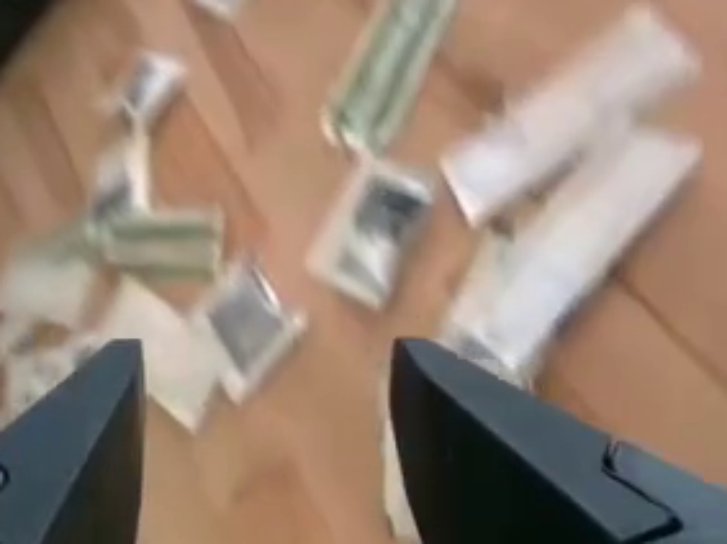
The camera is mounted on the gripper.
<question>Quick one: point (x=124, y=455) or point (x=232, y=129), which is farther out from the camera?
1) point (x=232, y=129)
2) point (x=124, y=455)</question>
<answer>1</answer>
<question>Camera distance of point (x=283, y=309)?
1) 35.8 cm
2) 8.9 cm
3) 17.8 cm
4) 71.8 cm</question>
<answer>1</answer>
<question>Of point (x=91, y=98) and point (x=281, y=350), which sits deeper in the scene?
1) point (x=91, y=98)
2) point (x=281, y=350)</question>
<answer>1</answer>
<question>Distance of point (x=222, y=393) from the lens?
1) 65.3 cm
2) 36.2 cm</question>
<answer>2</answer>
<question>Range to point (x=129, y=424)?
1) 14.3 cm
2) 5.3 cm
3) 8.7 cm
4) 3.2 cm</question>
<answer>3</answer>
